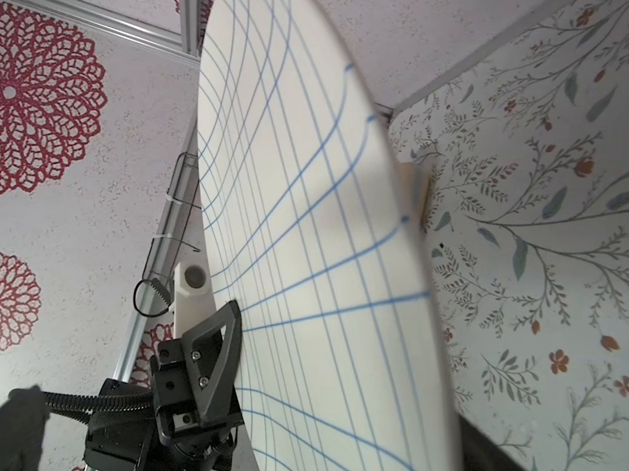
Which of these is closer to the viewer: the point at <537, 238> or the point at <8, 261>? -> point at <537, 238>
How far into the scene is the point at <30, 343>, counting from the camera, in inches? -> 24.4
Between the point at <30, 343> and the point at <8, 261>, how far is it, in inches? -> 6.0
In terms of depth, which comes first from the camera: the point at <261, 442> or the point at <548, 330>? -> point at <261, 442>
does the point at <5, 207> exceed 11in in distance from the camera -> Yes
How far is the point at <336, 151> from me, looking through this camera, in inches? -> 3.5
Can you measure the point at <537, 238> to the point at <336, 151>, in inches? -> 14.5
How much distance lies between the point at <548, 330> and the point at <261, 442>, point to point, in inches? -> 10.6
